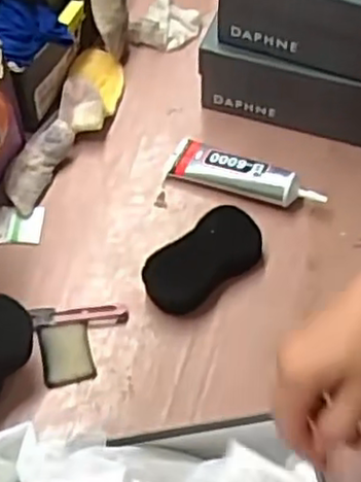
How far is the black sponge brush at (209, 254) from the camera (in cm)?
70.6
